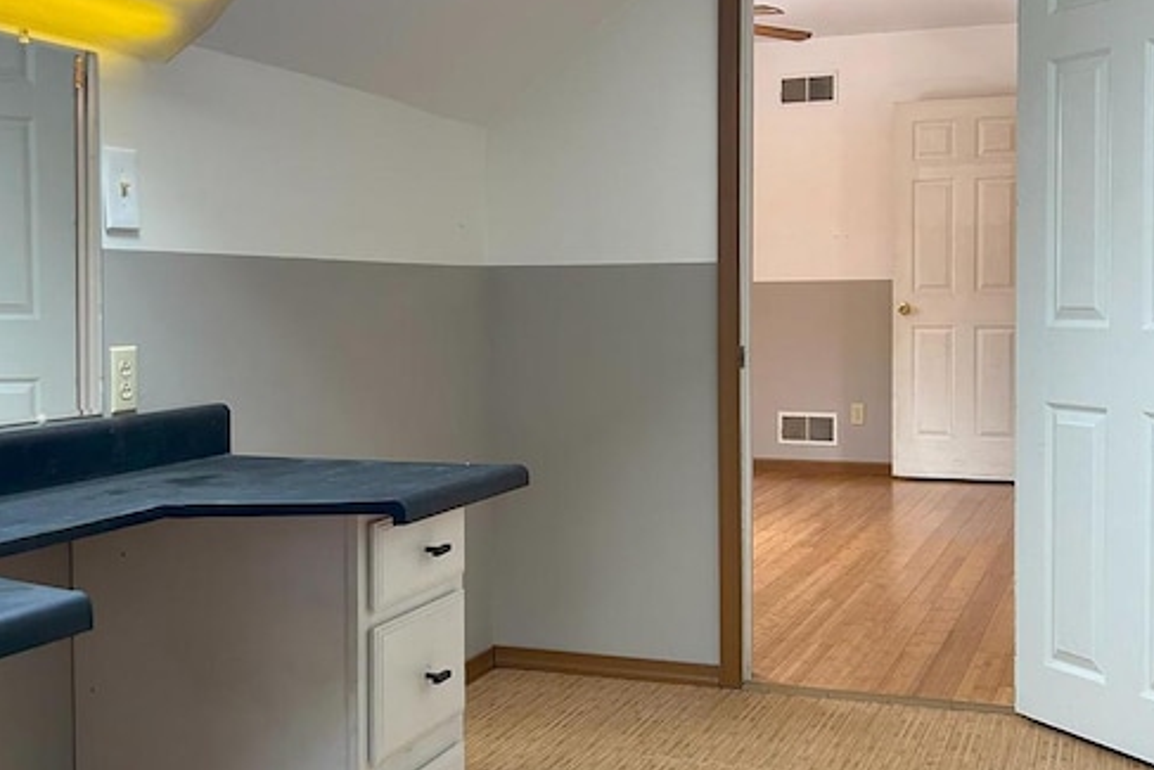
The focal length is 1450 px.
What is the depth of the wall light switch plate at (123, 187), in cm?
260.4
